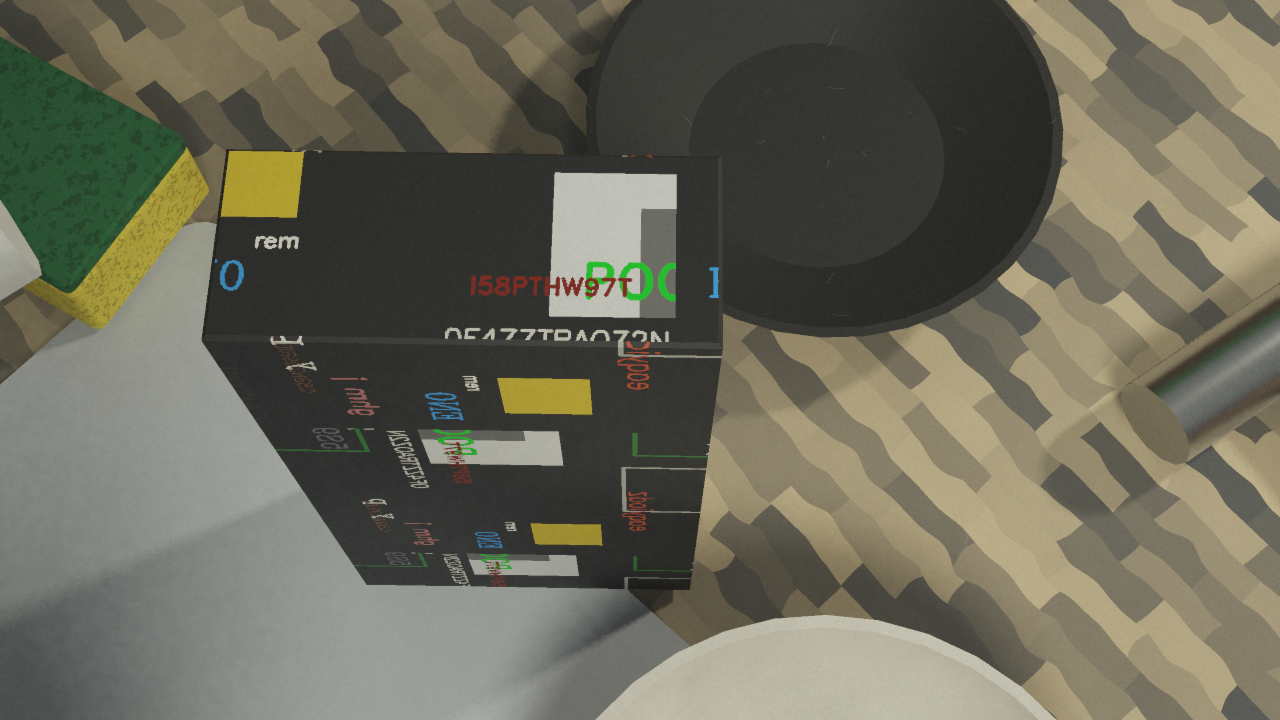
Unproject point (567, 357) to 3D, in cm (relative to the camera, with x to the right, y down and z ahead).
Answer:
(-1.3, 0.0, 27.0)

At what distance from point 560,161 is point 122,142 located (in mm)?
215

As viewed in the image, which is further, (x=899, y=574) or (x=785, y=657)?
(x=899, y=574)

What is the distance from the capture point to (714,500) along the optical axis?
1.451ft

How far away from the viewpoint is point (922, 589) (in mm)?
433

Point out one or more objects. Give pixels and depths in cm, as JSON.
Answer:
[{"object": "box", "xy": [480, 355], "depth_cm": 27.0}]

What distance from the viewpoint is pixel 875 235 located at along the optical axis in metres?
0.47

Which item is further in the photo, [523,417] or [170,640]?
[170,640]

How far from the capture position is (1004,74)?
474 mm

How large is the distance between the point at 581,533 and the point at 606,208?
123mm

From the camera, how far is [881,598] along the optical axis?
43.2 centimetres

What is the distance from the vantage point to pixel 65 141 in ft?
1.46

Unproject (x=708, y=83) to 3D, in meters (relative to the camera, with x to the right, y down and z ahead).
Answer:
(0.021, -0.087, 0.488)

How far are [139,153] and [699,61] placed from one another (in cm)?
17.0

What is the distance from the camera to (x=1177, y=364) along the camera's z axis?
433 millimetres

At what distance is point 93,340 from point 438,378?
0.22 meters

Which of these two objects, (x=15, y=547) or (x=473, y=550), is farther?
(x=15, y=547)

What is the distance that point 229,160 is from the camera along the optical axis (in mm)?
278
